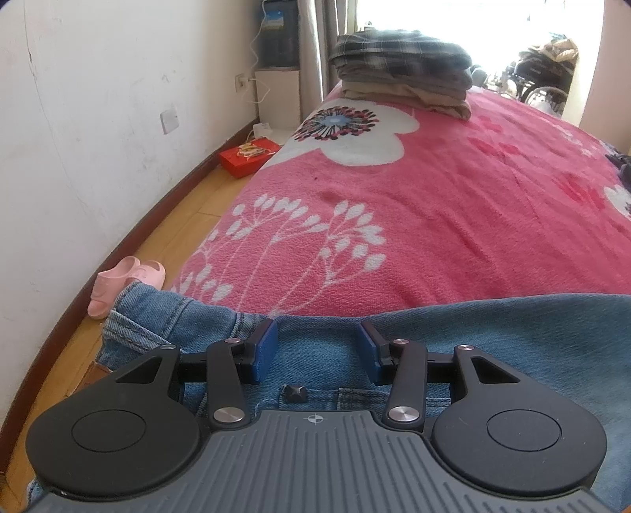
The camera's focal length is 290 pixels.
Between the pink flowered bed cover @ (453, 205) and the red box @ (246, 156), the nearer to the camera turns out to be the pink flowered bed cover.
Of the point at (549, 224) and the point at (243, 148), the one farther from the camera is the point at (243, 148).
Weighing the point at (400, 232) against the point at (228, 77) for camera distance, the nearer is the point at (400, 232).
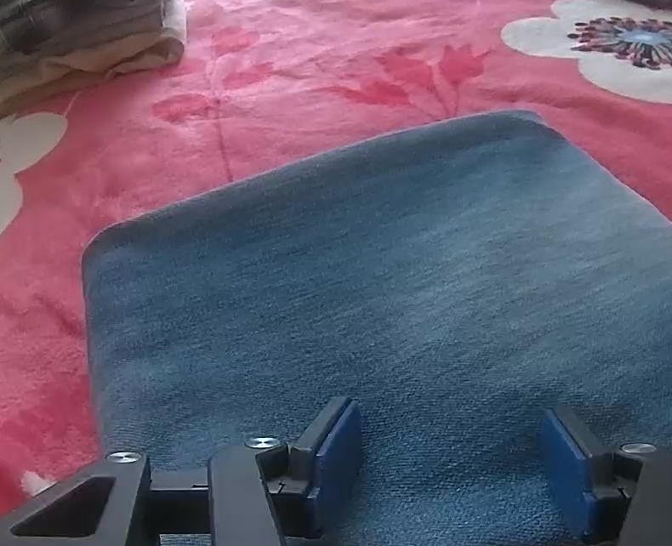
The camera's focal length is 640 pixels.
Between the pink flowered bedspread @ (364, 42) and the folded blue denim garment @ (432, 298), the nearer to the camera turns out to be the folded blue denim garment.
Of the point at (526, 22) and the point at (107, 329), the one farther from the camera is the point at (526, 22).
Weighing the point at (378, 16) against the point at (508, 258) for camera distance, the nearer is the point at (508, 258).
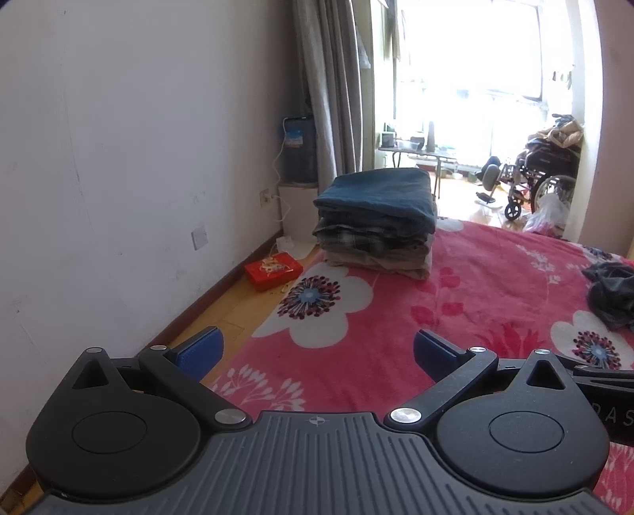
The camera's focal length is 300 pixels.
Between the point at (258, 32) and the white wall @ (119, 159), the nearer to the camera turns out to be the white wall @ (119, 159).
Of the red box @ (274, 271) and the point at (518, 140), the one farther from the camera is the point at (518, 140).
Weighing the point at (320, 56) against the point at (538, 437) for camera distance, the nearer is the point at (538, 437).
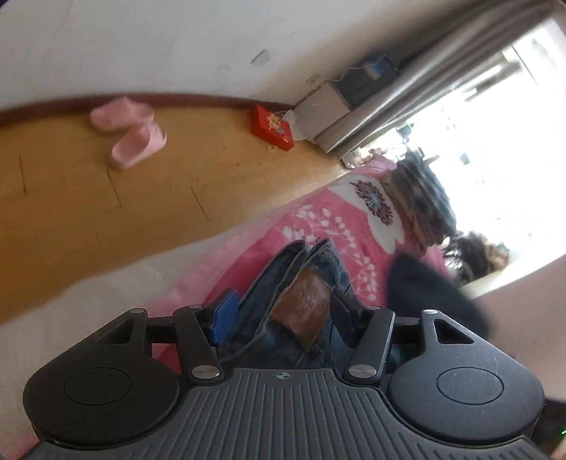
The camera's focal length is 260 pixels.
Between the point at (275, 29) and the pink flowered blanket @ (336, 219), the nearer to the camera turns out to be the pink flowered blanket @ (336, 219).
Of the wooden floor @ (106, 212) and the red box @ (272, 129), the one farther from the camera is the red box.
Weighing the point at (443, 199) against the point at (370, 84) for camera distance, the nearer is the point at (443, 199).
